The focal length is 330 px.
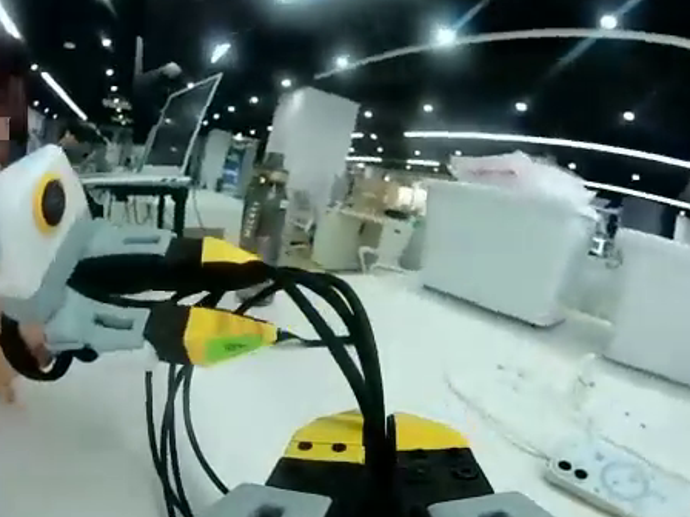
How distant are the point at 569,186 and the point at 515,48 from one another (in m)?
3.226

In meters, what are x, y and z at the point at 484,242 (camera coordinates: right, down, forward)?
(0.306, -0.036, 0.670)

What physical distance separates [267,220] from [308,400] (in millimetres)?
286

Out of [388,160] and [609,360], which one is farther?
[388,160]

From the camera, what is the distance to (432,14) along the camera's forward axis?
98.93 inches

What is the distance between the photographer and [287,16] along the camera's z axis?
9.984 feet

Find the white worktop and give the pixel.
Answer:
[82,454]

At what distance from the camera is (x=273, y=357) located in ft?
1.211

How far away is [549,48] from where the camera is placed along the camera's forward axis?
7.731ft

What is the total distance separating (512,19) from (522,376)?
10.604ft

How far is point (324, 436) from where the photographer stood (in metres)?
0.086

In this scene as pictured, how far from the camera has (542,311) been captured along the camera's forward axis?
579 millimetres

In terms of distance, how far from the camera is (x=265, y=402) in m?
0.282

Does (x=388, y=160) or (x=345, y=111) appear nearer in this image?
(x=345, y=111)

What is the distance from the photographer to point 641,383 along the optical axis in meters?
0.334

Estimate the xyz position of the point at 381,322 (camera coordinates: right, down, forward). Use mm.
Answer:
(60, 109, 544)

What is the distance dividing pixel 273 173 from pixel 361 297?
1.037ft

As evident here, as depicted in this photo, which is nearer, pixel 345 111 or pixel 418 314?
pixel 418 314
